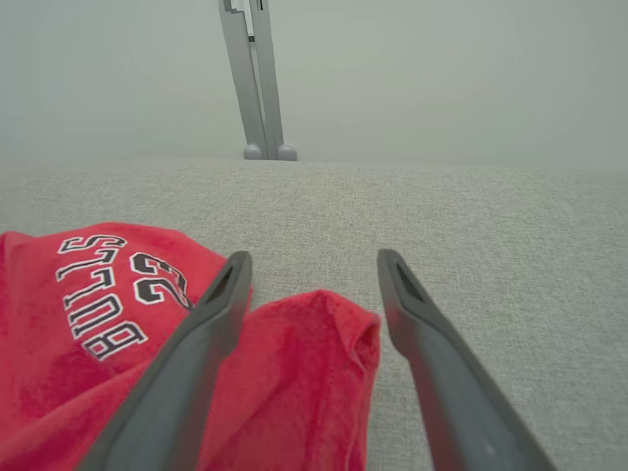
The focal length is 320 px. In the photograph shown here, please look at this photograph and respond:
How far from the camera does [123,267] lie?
13.3 centimetres

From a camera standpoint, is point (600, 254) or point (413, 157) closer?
point (600, 254)

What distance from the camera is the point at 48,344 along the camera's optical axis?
12.7cm

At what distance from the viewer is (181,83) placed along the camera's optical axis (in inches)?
22.80

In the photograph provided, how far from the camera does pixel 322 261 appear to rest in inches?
8.48

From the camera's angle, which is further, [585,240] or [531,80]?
[531,80]

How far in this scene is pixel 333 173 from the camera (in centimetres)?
31.6

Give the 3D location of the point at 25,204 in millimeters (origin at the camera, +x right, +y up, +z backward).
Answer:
(-270, 29, -284)

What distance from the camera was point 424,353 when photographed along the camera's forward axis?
72 millimetres

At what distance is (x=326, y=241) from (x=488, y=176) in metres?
0.182

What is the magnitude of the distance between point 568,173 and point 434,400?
34.9 centimetres

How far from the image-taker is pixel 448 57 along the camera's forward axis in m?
0.499

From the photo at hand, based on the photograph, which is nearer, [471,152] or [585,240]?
[585,240]

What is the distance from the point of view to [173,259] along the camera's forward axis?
161 millimetres

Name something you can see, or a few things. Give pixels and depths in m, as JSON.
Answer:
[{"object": "pale metal post", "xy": [268, 82], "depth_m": 0.562}]

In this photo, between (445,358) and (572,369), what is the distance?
0.463ft

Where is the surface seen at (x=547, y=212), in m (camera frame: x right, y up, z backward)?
(0.182, 0.018, -0.254)

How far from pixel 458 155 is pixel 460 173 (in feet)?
1.100
